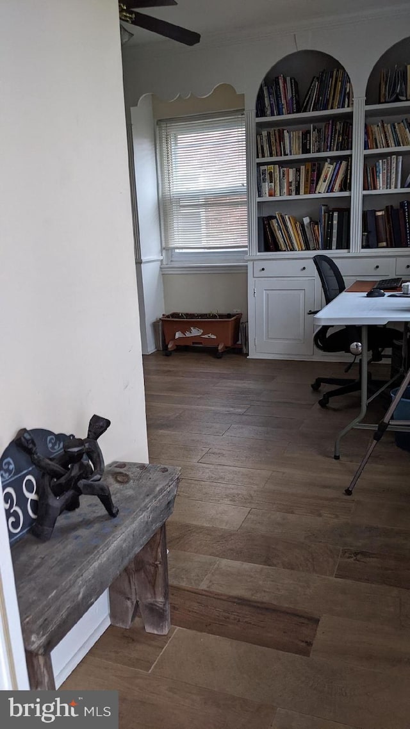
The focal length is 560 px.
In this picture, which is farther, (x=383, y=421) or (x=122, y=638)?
(x=383, y=421)

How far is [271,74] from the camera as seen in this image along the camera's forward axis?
470cm

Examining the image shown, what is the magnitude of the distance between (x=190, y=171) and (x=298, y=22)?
1549 millimetres

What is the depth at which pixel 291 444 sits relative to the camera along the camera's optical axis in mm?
2992

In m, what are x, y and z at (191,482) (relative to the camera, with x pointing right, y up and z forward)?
(-0.06, -0.54, 2.59)

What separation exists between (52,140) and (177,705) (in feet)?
4.54

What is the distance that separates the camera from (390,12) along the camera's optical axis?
402cm

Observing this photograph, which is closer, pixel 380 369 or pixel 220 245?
pixel 380 369

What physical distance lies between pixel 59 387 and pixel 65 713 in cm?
69

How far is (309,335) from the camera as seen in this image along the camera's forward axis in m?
4.69

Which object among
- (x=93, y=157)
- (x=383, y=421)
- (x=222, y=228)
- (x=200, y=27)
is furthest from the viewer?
(x=222, y=228)

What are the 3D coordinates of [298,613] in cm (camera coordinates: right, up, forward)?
(28, -74, 168)

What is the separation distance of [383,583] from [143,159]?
4398 mm

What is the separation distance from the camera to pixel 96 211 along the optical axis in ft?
4.94

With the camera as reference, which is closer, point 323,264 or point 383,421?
point 383,421

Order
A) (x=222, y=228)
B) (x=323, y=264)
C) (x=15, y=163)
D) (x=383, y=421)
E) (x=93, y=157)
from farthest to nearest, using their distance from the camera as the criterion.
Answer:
(x=222, y=228)
(x=323, y=264)
(x=383, y=421)
(x=93, y=157)
(x=15, y=163)

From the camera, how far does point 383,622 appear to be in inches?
64.1

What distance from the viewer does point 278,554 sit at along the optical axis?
199 cm

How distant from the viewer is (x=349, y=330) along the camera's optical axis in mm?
3330

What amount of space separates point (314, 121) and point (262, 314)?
162cm

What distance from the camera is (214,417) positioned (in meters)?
3.48

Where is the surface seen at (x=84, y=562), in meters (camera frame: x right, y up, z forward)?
(-0.25, -0.40, 1.15)

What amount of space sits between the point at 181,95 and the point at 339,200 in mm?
1585
